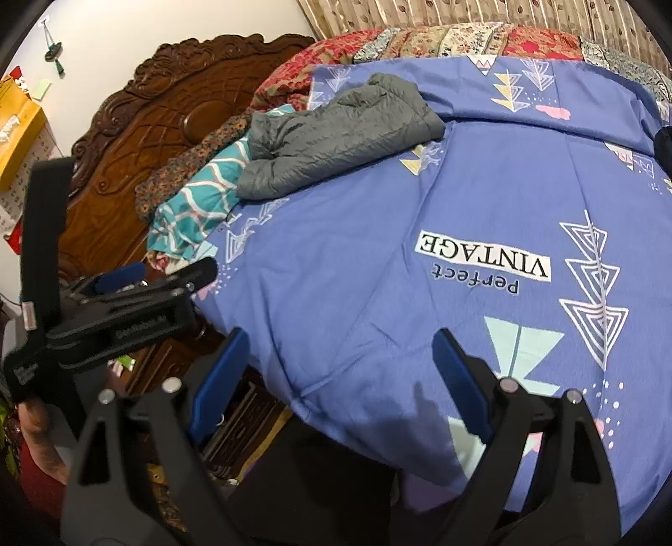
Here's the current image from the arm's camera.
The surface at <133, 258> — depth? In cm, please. 68.8 cm
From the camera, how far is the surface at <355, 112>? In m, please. 0.532 m
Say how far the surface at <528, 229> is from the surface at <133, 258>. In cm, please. 104.7 cm
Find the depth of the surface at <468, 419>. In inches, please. 2.8 in
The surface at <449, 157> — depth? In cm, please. 39.1 cm
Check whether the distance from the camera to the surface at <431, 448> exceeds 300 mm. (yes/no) No
